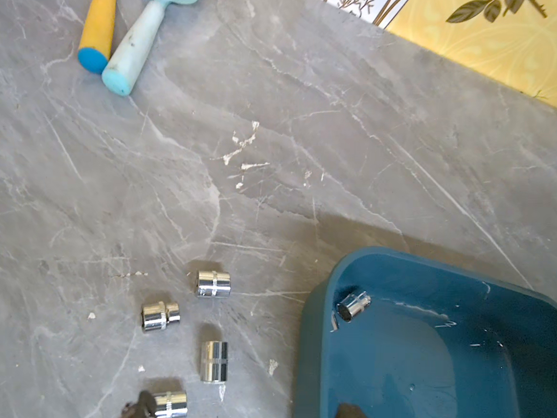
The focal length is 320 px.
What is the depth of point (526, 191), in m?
0.408
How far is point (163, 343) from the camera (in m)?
0.235
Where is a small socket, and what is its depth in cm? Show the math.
Location: (158, 314)
Edge pixels: (141, 318), (179, 312)
Apparent size = √((179 − 141)² + (318 − 312)²) = 38 px
Actual size ≈ 2.6 cm
Distance = focal length × actual size / apparent size = 320 × 2.6 / 38 = 21.9 cm
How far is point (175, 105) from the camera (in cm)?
30.1
